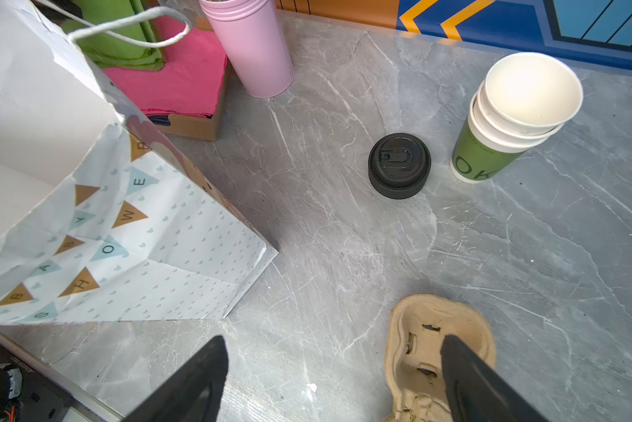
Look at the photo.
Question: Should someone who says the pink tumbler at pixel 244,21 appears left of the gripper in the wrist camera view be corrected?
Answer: no

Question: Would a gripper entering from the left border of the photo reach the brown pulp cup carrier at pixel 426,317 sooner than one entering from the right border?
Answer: no

